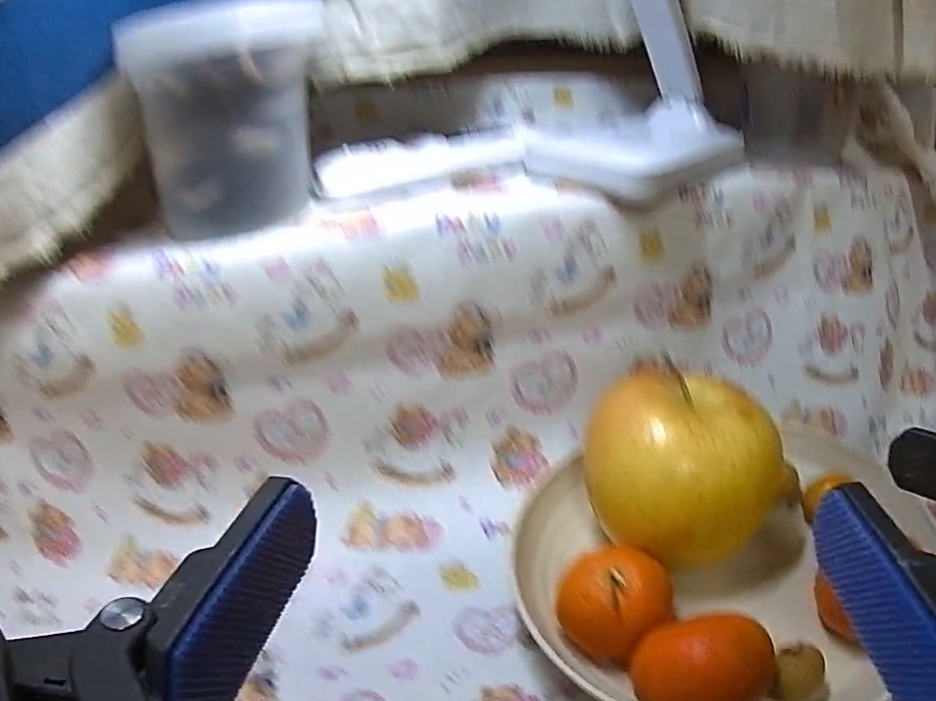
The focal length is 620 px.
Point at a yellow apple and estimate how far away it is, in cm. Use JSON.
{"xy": [682, 455], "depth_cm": 22.7}
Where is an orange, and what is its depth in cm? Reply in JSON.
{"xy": [615, 595], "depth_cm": 20.5}
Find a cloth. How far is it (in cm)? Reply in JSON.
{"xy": [410, 356], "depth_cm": 28.8}
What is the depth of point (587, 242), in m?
0.308
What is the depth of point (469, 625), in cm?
23.4
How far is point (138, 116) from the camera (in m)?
0.241
